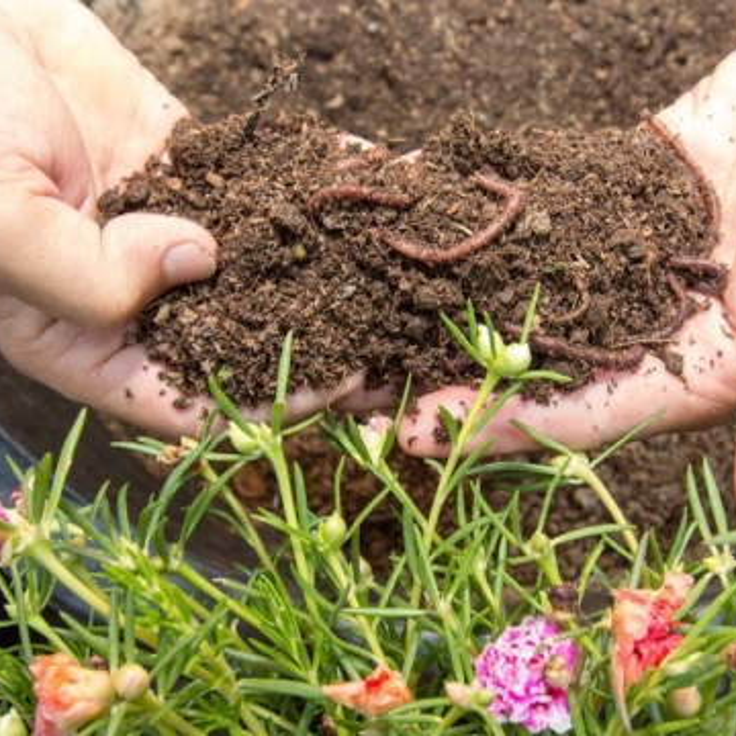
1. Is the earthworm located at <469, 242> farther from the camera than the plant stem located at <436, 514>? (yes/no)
yes
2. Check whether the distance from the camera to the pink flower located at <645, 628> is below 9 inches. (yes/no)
no
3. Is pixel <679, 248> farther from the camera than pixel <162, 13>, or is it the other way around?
pixel <162, 13>
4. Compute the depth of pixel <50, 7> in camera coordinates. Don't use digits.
twenty-two inches
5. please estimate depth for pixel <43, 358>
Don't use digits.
twenty inches
